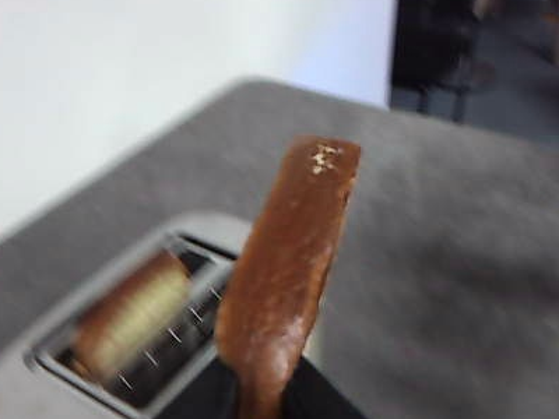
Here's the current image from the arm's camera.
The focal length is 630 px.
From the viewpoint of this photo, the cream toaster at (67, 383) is 41.4 cm away.
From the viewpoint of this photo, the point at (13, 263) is 78.8 cm away.
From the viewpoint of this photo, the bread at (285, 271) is 11.4 cm away.
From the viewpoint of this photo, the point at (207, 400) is 10.2 cm away.
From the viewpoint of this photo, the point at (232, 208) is 86.4 cm away.
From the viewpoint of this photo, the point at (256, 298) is 11.2 cm away.
